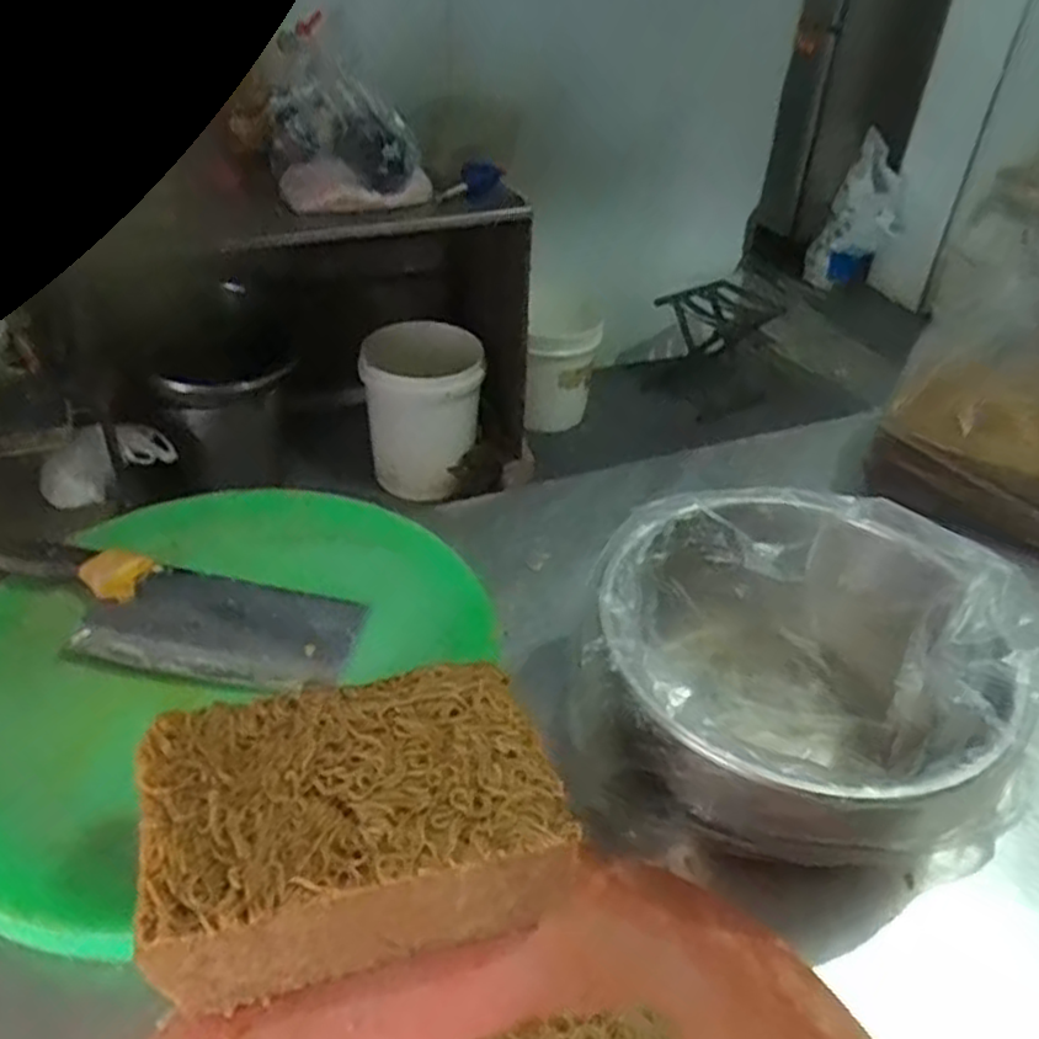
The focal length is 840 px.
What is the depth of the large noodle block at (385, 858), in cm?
48.1
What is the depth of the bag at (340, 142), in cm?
162.2
